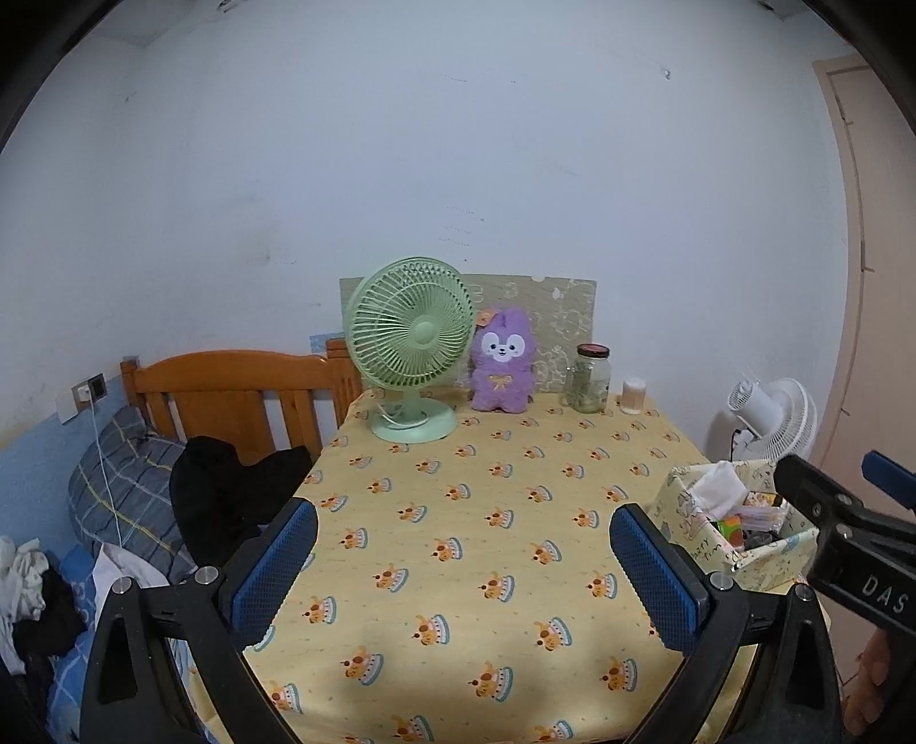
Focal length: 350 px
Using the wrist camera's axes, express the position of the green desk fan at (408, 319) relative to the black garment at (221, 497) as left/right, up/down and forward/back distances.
51.1 cm right, 35.9 cm up, 18.4 cm back
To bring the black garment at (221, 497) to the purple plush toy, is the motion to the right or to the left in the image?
right
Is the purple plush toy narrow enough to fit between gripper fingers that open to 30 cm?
yes
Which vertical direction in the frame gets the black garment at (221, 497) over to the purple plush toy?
up
